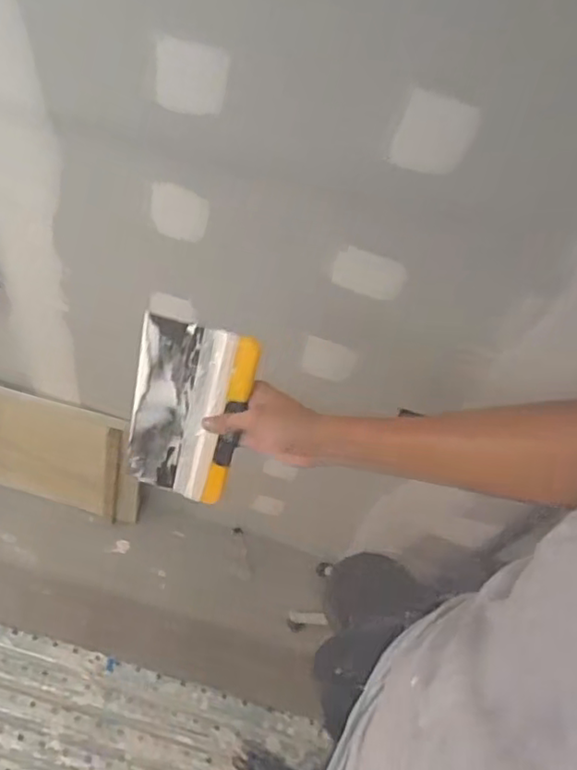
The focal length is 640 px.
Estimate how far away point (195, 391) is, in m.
0.690
